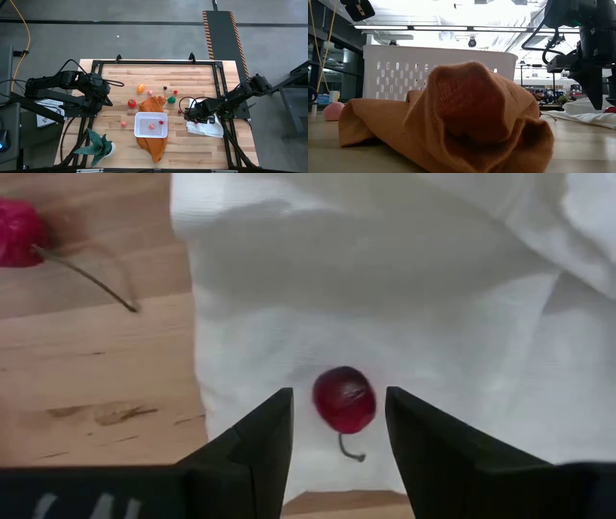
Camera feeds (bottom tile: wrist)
> Would a move to the left bring the gripper in line with the white cloth seen at (x=386, y=298)?
no
> Quick check: fingertips to the white cloth seen at (x=386, y=298), along the approach axis, how far, in cm? Number only.
0.9
